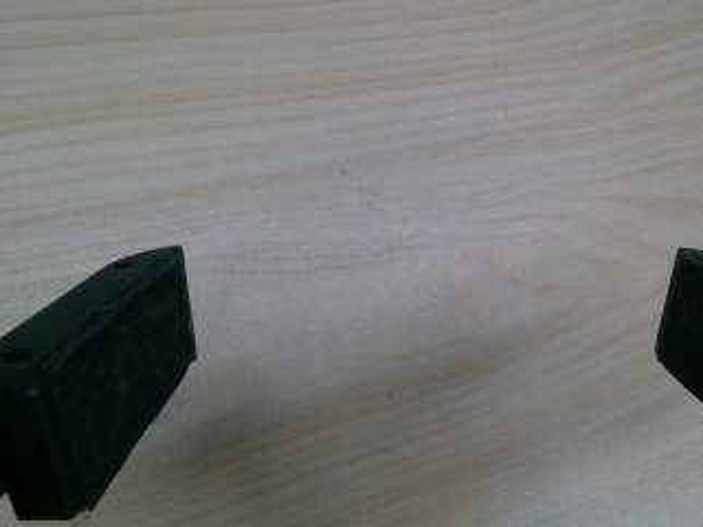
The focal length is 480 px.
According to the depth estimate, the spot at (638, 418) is 0.12 m from the camera.
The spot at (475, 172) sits 0.14 m from the camera.
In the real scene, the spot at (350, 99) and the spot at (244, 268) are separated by 0.06 m, point to point.
